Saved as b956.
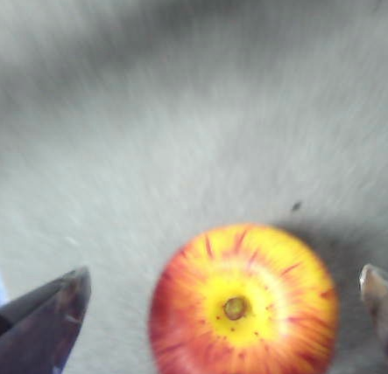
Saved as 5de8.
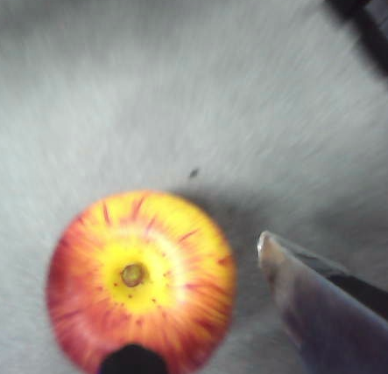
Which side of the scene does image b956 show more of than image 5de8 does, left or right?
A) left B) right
A
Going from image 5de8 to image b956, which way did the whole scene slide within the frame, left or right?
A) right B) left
A
